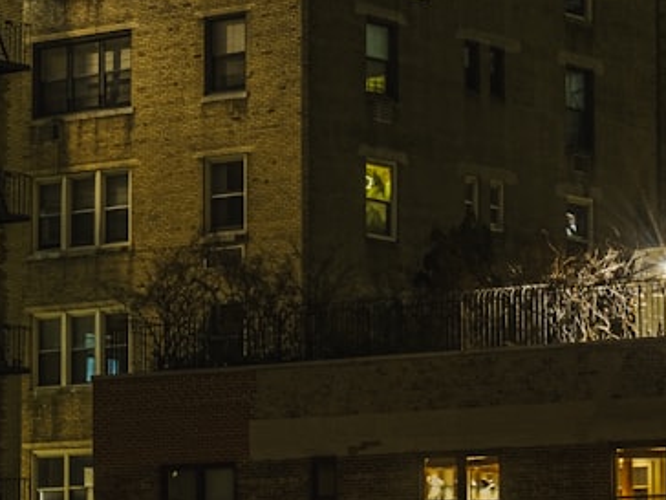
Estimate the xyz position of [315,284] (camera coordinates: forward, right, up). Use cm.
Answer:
(7811, -39, -77)

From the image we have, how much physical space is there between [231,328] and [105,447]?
11.2ft

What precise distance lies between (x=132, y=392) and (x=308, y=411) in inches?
167

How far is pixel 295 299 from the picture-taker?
253 ft

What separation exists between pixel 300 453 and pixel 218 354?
376 centimetres

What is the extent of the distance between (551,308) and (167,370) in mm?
7816

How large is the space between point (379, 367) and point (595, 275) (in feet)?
20.3

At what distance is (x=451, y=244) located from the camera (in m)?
79.3

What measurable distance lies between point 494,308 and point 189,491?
22.1ft

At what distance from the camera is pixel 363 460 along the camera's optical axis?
211 ft

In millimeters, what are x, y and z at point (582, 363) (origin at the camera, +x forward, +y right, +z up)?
(61902, 4361, -1981)

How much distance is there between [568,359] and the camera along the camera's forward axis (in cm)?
6210

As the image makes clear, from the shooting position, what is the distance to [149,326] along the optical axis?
73.0m

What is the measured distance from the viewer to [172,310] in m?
73.1

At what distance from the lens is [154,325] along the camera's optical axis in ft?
254

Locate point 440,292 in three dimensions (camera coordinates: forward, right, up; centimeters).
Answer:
(7107, 215, -85)

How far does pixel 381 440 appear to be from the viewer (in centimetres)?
6414

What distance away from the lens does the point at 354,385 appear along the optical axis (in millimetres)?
64490
